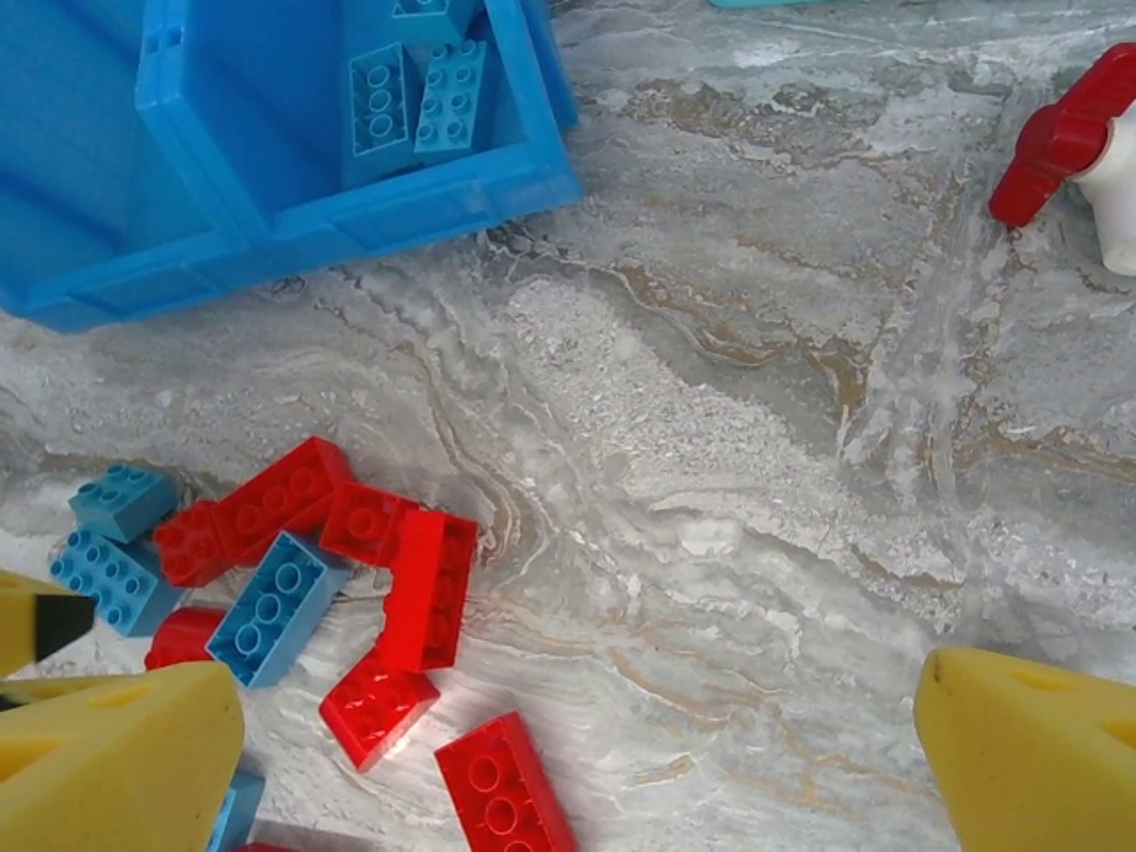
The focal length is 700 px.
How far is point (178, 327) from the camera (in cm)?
39.6
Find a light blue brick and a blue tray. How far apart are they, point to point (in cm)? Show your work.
Light blue brick: pixel (125, 504), depth ≈ 33.6 cm
Blue tray: pixel (203, 190), depth ≈ 30.4 cm
Gap across the image ≈ 15.3 cm
Depth gap = 33.6 - 30.4 = 3.2 cm
Distance = sqrt(gap across the image^2 + depth gap^2) = sqrt(15.3^2 + 3.2^2) = 15.6 cm
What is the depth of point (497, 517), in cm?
31.2
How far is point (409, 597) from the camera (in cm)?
28.1
